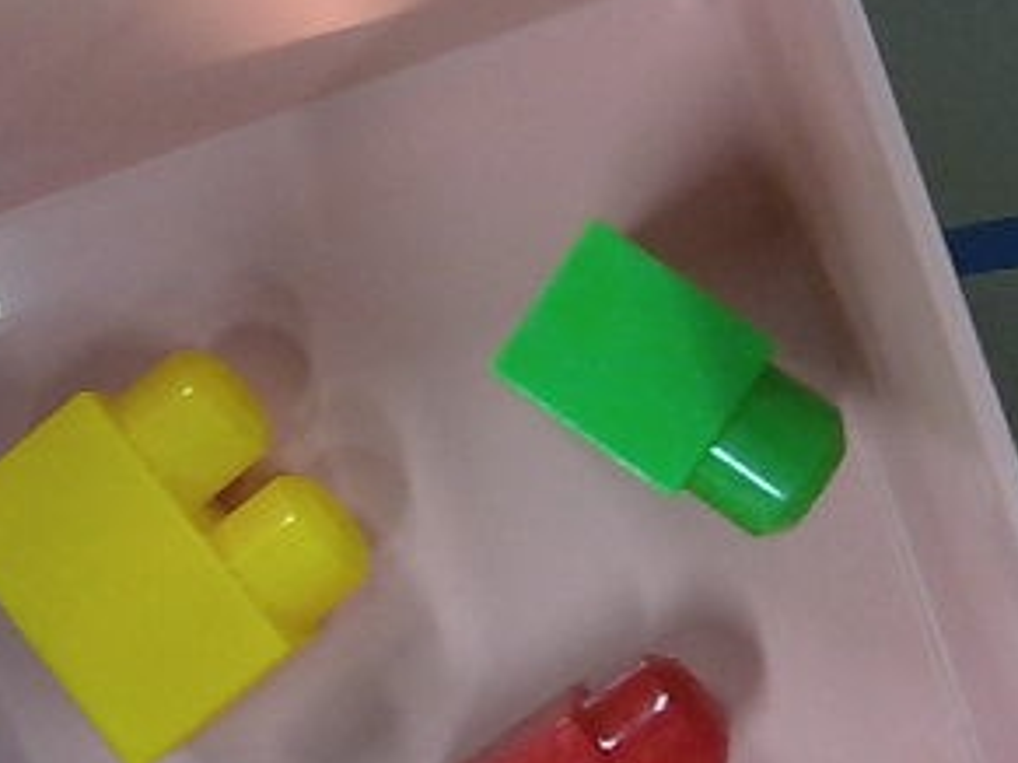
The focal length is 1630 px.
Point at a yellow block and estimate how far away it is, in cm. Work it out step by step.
Pixel: (159, 603)
Opposite edges: (53, 413), (265, 674)
Span in pixels = √((265 - 53)² + (674 - 413)²) = 336 px
True span ≈ 6.3 cm
Depth = focal length · true span / span in pixels = 1630 · 6.3 / 336 = 30.6 cm
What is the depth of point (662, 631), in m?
0.33
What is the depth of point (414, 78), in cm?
33.2
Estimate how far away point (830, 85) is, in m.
0.25
